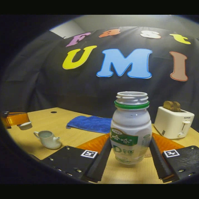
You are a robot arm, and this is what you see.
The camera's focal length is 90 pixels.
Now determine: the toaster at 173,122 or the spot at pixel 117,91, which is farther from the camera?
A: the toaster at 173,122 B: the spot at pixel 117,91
B
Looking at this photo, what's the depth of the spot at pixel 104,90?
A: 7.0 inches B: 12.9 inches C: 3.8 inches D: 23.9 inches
D
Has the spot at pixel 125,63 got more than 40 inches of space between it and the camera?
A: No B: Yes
A
